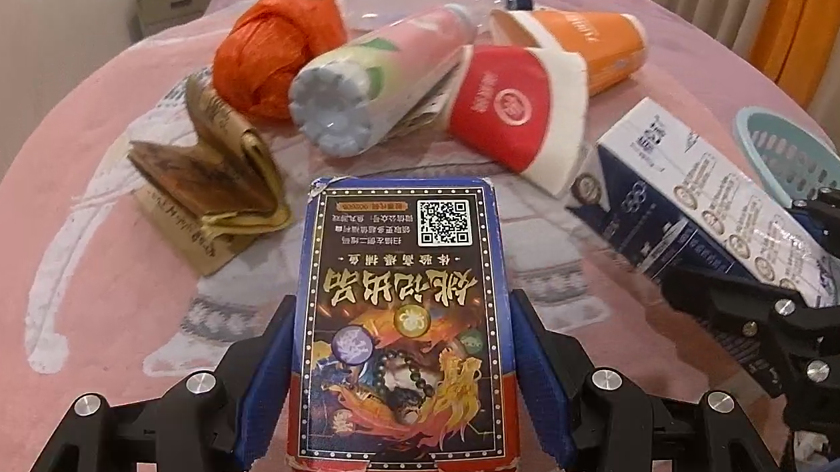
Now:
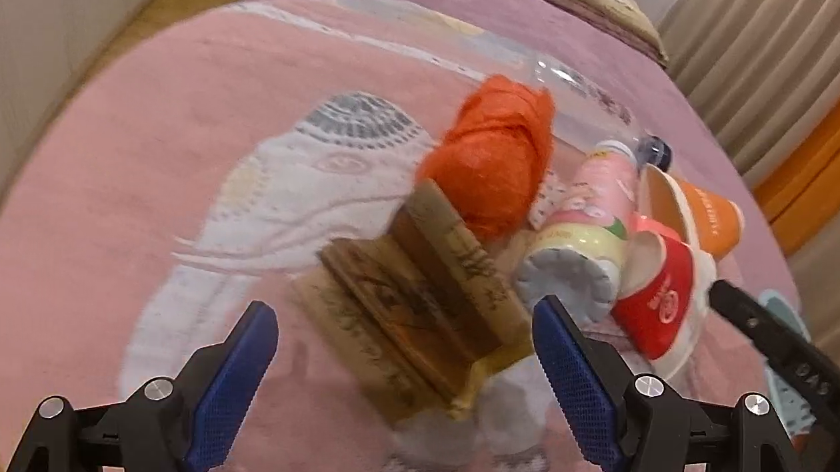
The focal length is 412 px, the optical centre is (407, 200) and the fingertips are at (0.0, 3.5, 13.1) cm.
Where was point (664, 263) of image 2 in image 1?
[471, 62]
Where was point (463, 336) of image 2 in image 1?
[256, 188]
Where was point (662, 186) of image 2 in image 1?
[507, 21]
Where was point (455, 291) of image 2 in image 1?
[236, 155]
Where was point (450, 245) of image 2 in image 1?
[217, 120]
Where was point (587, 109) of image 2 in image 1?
out of view
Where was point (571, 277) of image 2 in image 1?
[329, 99]
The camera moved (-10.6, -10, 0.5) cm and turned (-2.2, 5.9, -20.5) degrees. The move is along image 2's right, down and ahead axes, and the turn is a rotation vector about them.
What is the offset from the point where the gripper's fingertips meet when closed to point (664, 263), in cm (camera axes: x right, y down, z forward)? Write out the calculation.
Match in image 1: (471, 62)
Lens distortion: too large to triangulate
Estimated depth ≈ 19.5 cm
Right of the camera ≈ 14.3 cm
Down from the camera ≈ 3.5 cm
Offset = (right, down, depth) − fingertips = (14.3, 3.5, 19.5) − (0.0, 3.5, 13.1) = (14.3, 0.0, 6.4) cm
Between the fingers? no
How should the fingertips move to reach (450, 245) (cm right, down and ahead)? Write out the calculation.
Match in image 1: (217, 120)
Lens distortion: too large to triangulate
Estimated depth ≈ 15.5 cm
Right of the camera = (x − centre x) × depth / focal length = (450 − 407) × 15.5 / 412 = 1.6 cm
Down from the camera = (y − centre y) × depth / focal length = (245 − 200) × 15.5 / 412 = 1.7 cm
Offset = (right, down, depth) − fingertips = (1.6, 1.7, 15.5) − (0.0, 3.5, 13.1) = (1.6, -1.8, 2.4) cm
Between the fingers? no
